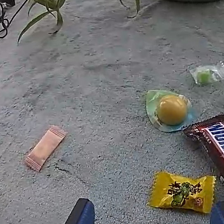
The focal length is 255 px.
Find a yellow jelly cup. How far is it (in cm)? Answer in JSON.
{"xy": [170, 110], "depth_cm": 22.1}
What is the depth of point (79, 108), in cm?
26.1
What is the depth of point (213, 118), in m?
0.219
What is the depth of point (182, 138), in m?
0.220
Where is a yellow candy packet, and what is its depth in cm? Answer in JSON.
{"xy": [182, 192], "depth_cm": 18.4}
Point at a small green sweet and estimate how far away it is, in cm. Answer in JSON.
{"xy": [207, 74], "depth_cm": 24.3}
